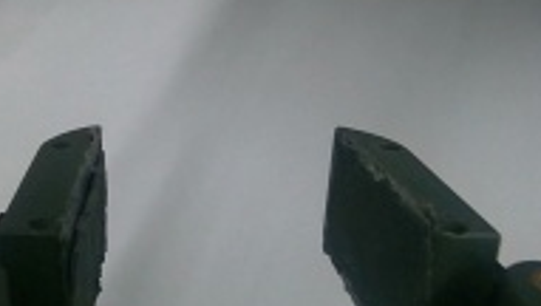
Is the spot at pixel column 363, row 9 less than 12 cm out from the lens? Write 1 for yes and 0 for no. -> 0
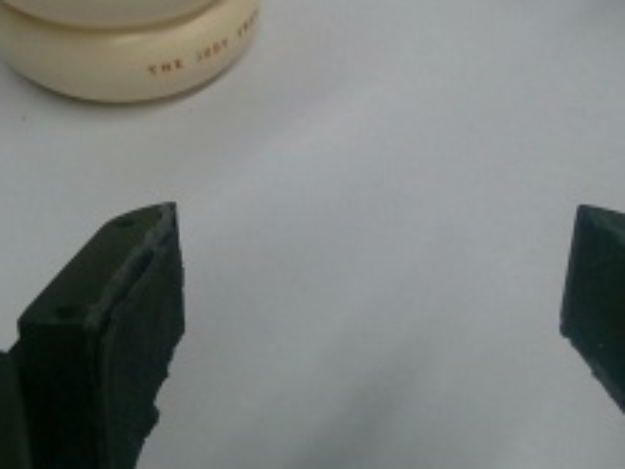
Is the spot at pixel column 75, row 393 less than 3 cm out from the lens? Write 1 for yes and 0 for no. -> 0
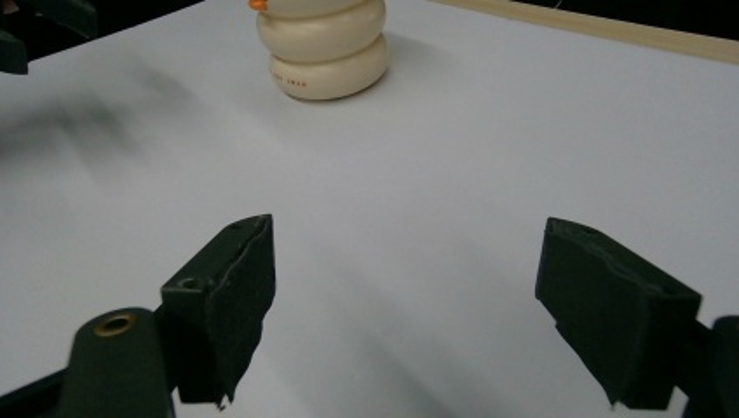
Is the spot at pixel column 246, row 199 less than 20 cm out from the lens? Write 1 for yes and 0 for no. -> 0
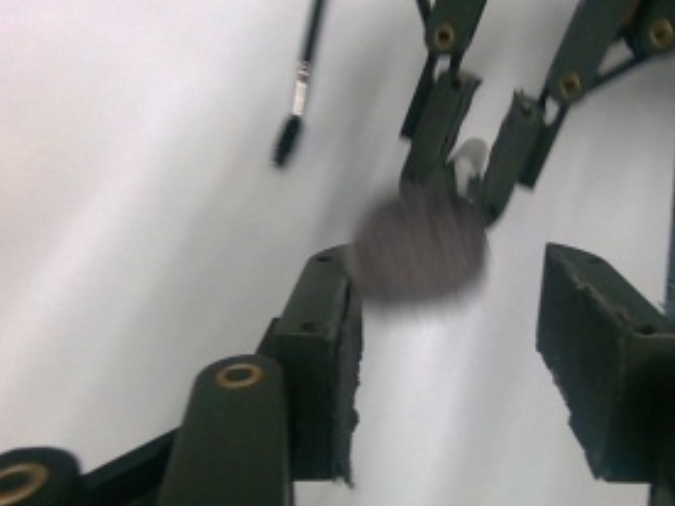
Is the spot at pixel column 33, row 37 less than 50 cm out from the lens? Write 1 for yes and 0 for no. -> 1
